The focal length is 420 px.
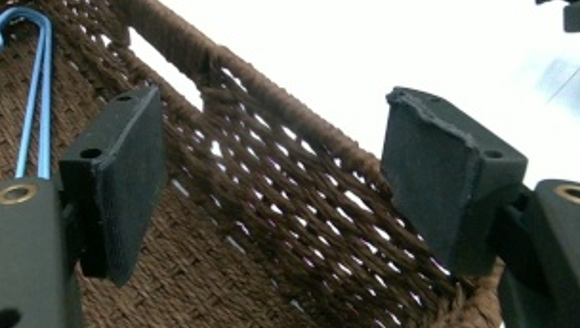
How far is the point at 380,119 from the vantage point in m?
0.350

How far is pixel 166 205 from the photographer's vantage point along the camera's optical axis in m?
0.256

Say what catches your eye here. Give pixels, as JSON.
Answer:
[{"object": "hangers", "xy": [44, 81]}]

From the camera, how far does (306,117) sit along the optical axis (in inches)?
6.67

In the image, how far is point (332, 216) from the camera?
0.181 metres

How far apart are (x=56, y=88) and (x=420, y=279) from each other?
11.12 inches

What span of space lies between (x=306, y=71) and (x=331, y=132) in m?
0.218

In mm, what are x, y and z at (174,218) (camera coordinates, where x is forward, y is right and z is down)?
(251, -72, 34)

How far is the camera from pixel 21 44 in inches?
12.54

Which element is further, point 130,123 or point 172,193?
point 172,193

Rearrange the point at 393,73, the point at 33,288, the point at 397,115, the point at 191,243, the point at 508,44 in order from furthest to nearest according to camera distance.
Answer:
the point at 508,44 > the point at 393,73 > the point at 191,243 > the point at 397,115 > the point at 33,288

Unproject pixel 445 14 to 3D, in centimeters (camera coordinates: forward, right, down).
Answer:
(48.3, 17.4, -17.0)

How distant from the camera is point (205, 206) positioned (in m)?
0.259

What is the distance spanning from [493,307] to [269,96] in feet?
0.359

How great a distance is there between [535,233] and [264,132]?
130 millimetres

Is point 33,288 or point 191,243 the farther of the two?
point 191,243

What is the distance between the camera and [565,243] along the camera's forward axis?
0.067 m

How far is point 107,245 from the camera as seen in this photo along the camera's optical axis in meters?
0.079
